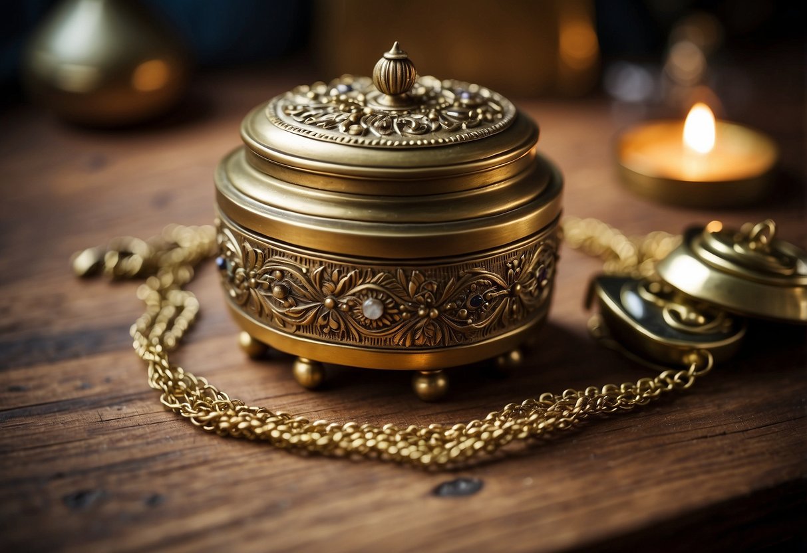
- Who's closer to the camera, the lit tealight candle @ (696, 161) or the gold chain necklace @ (354, 436)?
- The gold chain necklace.
- Who's closer to the camera, the ornate brass lid @ (390, 169) or the point at (581, 348)?
- The ornate brass lid @ (390, 169).
- Who's closer to the camera, the point at (248, 362) or the point at (391, 230)?
- The point at (391, 230).
- distance camera the brass lidded container @ (387, 224)
- The brass lidded container @ (387, 224) sits about 28.6 cm away.
